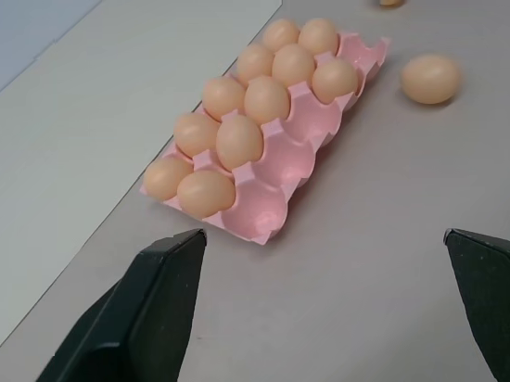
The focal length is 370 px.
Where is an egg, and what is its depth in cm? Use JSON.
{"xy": [431, 76], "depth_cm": 27.8}
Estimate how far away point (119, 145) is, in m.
0.391
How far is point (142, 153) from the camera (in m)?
0.374
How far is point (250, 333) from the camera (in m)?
0.250
